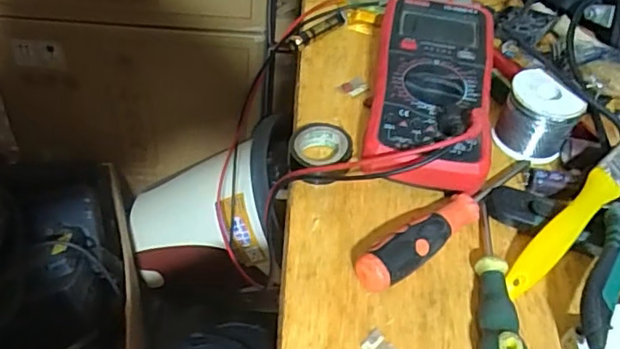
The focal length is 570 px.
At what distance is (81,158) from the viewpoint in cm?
87.9

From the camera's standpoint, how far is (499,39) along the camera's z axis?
545 millimetres

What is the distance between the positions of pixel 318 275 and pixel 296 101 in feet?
0.55

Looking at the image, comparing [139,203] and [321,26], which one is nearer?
[321,26]

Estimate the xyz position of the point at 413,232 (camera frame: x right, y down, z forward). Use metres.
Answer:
(0.064, 0.035, 0.361)

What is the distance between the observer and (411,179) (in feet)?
1.32

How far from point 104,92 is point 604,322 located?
687 millimetres

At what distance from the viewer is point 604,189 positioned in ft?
1.25

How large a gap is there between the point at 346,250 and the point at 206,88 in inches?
19.50

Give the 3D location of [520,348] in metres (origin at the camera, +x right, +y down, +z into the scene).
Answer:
(0.112, 0.092, 0.317)

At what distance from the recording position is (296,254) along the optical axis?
14.67 inches

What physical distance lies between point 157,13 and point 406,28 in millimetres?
363

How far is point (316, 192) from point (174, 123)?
1.627ft

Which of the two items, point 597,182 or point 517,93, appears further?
point 517,93

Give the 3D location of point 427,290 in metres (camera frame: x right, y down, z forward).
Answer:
(0.072, 0.071, 0.364)

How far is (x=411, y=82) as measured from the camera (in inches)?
16.94

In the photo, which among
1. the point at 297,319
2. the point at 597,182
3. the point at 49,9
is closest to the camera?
the point at 297,319

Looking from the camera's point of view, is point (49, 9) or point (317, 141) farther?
point (49, 9)

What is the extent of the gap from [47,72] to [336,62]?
467mm

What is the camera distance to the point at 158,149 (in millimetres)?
887

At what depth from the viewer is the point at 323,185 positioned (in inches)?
16.32

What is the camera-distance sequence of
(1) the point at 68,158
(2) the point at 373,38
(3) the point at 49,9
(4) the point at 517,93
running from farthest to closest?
1. (1) the point at 68,158
2. (3) the point at 49,9
3. (2) the point at 373,38
4. (4) the point at 517,93

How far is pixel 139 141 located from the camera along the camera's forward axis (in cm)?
87.3
